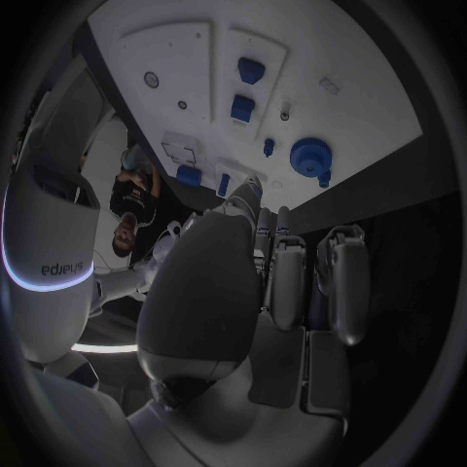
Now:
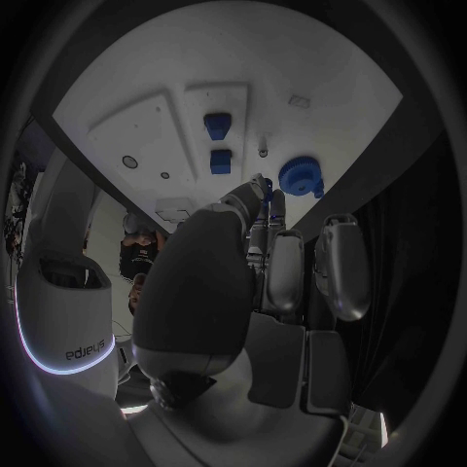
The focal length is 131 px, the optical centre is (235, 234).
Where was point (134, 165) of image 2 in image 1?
[155, 85]
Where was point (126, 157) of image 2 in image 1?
[150, 73]
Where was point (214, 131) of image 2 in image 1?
[245, 76]
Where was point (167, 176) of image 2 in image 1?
[184, 107]
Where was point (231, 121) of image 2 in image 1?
[263, 73]
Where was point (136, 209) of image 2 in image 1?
[141, 137]
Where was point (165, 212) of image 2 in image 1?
[171, 146]
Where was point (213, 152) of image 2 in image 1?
[237, 97]
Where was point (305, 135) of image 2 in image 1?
[326, 119]
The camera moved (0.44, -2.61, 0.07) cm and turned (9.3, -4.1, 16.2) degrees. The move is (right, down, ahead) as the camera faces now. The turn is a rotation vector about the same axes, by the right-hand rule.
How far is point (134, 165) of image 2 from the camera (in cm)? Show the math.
In image 1: (155, 85)
Lens distortion: too large to triangulate
Depth by eye ≈ 13.5 cm
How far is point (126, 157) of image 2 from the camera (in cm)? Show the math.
In image 1: (150, 73)
Lens distortion: too large to triangulate
Depth by eye ≈ 12.0 cm
